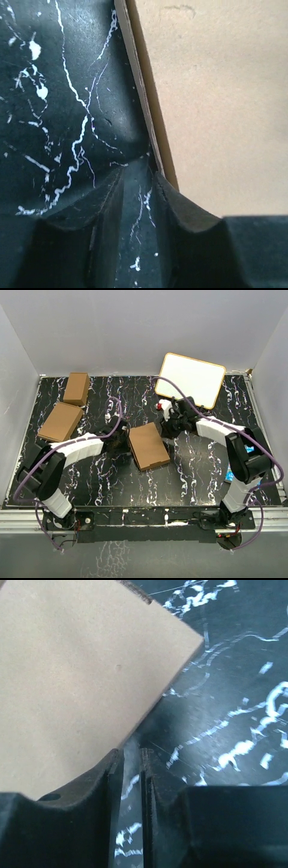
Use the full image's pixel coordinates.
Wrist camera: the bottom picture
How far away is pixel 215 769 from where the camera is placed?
0.598ft

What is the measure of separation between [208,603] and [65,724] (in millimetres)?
137

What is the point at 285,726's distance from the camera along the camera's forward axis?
17.4 centimetres

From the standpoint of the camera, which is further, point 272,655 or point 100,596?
point 272,655

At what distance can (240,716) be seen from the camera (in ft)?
0.583

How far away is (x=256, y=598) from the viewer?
0.171 meters

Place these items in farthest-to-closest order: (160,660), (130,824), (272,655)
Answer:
(130,824) → (272,655) → (160,660)

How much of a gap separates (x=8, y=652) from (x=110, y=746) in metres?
0.096

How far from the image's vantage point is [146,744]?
0.615ft

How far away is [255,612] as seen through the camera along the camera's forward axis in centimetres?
17.2

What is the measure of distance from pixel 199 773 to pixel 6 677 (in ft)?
0.515

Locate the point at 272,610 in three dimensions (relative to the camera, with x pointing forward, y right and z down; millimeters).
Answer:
(170, 93, -82)

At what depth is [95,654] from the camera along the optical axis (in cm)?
15.5

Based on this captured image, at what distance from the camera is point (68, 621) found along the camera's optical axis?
0.509ft

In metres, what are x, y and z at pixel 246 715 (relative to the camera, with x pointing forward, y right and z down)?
(0.177, 0.077, -0.006)

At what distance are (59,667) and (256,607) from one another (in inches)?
5.80

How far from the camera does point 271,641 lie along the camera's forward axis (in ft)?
0.563

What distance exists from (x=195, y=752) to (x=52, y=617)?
0.140m

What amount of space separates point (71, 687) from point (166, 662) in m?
0.065

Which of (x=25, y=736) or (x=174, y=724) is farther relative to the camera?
(x=174, y=724)

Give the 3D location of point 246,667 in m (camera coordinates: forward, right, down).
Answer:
(0.175, 0.076, -0.042)

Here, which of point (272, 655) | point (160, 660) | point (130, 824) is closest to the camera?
point (160, 660)

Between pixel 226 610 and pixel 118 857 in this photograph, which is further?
pixel 118 857
